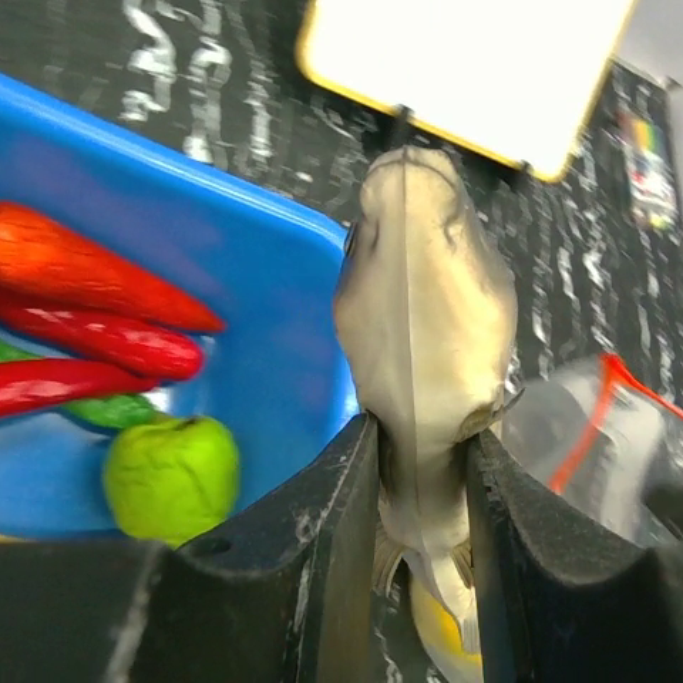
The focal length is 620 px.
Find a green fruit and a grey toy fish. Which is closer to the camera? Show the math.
Green fruit: at (168, 477), depth ≈ 29.5 cm
Grey toy fish: at (424, 320), depth ≈ 11.8 cm
Depths: 11.8 < 29.5
Closer to the camera: grey toy fish
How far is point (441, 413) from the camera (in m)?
0.13
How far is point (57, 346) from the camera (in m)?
0.32
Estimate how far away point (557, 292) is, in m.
0.64
